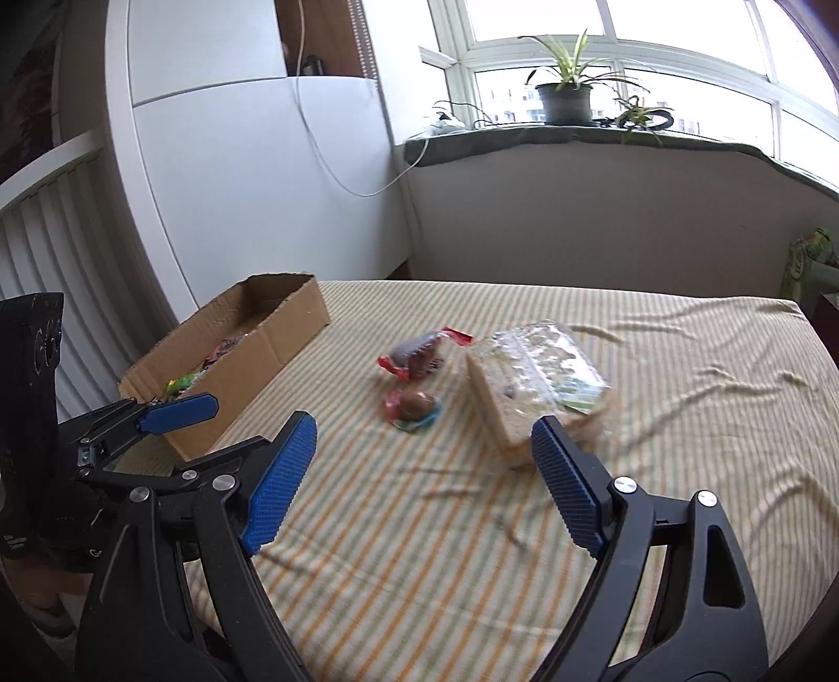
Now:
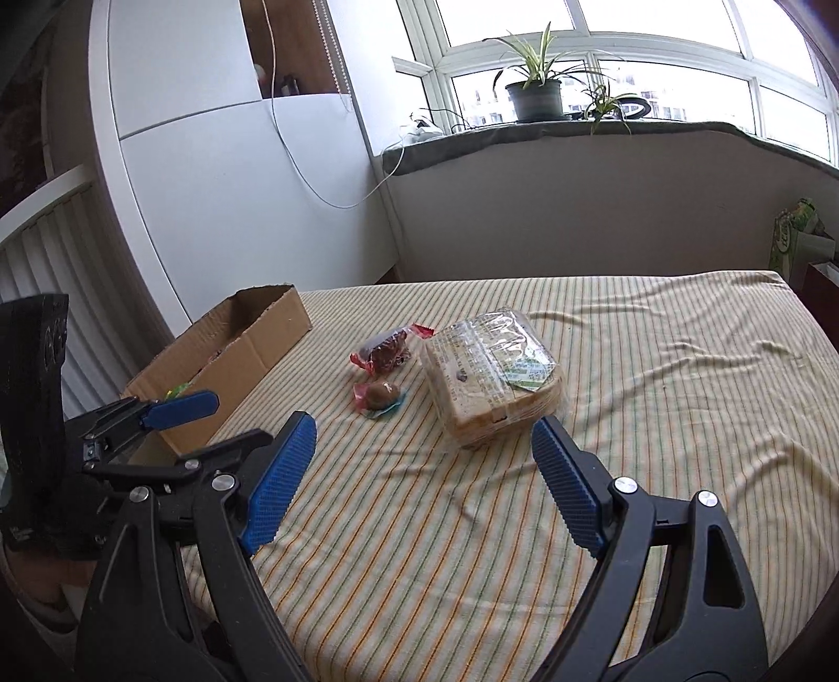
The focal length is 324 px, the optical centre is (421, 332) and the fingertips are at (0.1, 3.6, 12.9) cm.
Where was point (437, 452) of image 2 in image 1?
[481, 472]
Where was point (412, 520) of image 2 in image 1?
[457, 546]
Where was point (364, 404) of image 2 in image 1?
[397, 415]
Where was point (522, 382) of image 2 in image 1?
[573, 402]
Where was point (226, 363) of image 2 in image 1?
[239, 357]
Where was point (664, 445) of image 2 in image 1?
[699, 471]
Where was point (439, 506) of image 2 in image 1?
[486, 531]
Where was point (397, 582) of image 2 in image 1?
[442, 612]
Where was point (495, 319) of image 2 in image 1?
[541, 332]
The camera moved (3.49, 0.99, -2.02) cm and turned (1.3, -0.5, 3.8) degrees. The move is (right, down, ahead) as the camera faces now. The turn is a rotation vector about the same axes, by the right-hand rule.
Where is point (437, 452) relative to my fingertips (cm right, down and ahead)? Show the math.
In image 1: (481, 472)
Lens distortion: too large to triangulate
Depth ~ 21.0 cm
Right of the camera ~ 1.1 cm
Down from the camera ~ 8.2 cm
Offset = (right, down, depth) - fingertips = (1.1, 8.2, 21.0) - (0.1, 3.6, 12.9) = (1.0, 4.6, 8.1) cm
Between the fingers? no
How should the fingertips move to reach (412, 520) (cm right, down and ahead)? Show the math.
In image 1: (457, 546)
Lens distortion: too large to triangulate
Depth ~ 17.0 cm
Right of the camera ~ -0.5 cm
Down from the camera ~ 11.3 cm
Offset = (right, down, depth) - fingertips = (-0.5, 11.3, 17.0) - (0.1, 3.6, 12.9) = (-0.6, 7.7, 4.1) cm
Between the fingers? no
